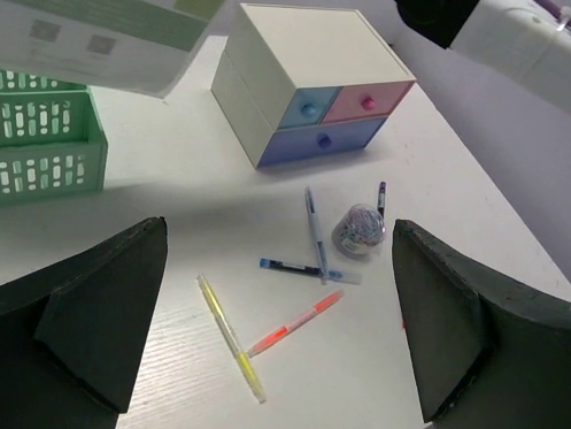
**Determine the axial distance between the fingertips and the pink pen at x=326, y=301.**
15.9 centimeters

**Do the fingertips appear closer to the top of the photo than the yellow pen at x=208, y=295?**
Yes

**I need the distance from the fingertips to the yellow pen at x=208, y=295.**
39.1 centimeters

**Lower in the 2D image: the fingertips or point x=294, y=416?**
Point x=294, y=416

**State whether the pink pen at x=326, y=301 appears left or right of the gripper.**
Right

